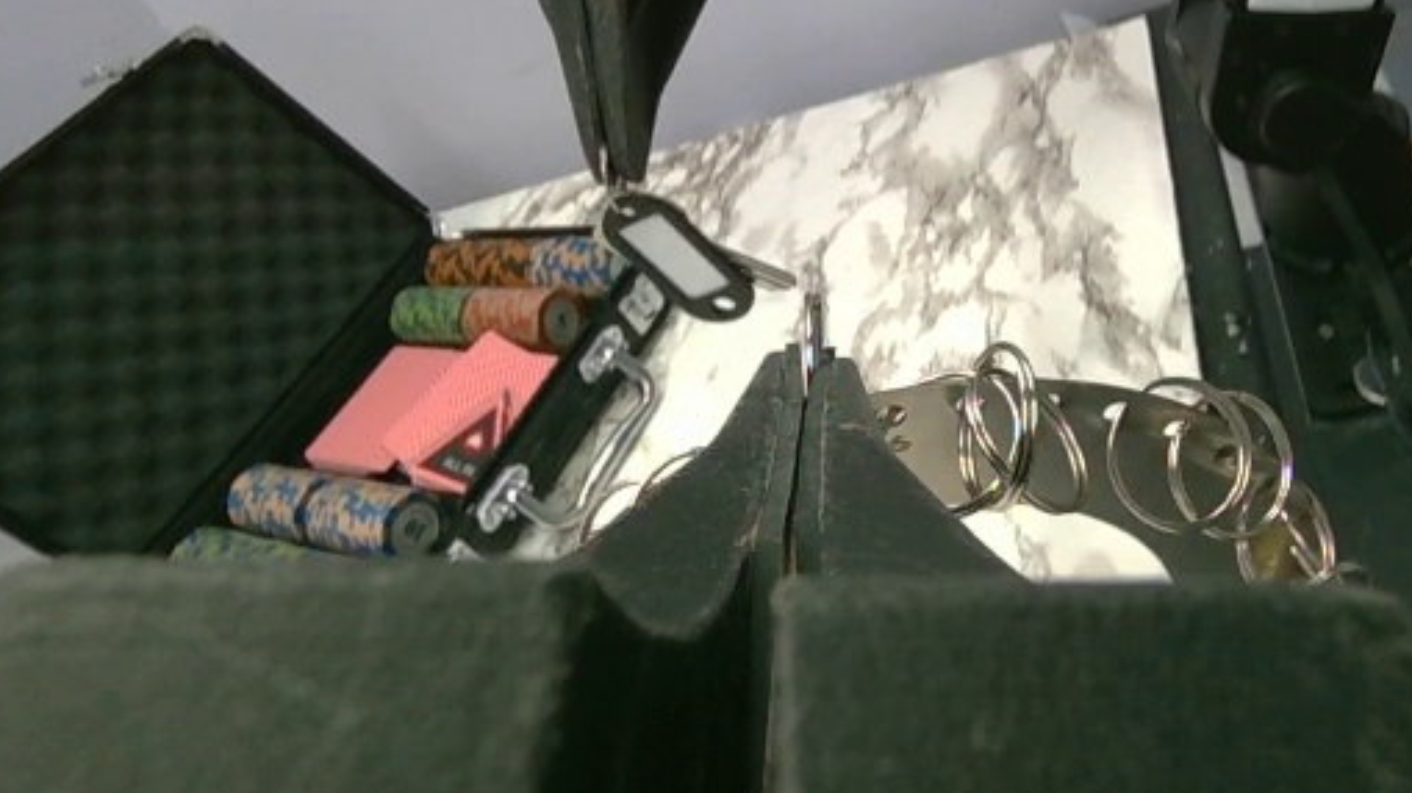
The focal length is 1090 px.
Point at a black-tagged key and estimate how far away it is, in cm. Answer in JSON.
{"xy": [672, 248], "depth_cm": 27.3}
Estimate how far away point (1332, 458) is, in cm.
42.0
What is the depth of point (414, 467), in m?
0.597
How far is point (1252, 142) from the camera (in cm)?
42.1
